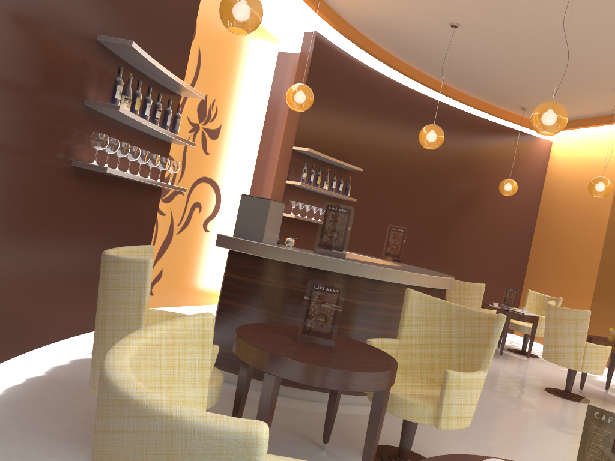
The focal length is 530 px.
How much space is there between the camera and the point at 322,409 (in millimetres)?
3889

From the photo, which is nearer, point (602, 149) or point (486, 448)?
point (486, 448)

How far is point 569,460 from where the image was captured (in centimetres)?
128

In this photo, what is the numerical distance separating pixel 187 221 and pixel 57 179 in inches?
120

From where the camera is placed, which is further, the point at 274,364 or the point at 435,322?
the point at 435,322

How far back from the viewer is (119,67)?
3.73 m

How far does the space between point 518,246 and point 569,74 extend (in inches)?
145

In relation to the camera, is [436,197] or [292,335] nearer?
[292,335]

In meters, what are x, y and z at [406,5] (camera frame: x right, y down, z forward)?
(1.13, -2.57, 6.07)

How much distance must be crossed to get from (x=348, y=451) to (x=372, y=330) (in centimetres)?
108

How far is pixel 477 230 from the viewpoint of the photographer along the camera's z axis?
9.53 metres

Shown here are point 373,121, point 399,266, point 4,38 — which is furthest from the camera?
point 373,121

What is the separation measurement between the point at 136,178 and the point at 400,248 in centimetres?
319

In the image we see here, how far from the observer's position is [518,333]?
32.5ft

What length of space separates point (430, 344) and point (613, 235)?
255 inches

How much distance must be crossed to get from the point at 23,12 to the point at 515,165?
878 cm

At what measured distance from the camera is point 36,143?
3.13 m

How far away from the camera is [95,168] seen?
3.59 metres

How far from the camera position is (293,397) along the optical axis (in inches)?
158

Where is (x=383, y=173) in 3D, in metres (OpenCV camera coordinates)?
(1.19, -0.90, 8.36)

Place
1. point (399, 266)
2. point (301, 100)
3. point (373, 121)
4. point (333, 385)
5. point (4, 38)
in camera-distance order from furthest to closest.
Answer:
point (373, 121), point (301, 100), point (399, 266), point (4, 38), point (333, 385)

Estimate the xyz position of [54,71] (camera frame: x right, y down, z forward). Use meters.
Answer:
(-1.50, -0.95, 3.17)

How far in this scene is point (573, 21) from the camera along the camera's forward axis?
5663mm
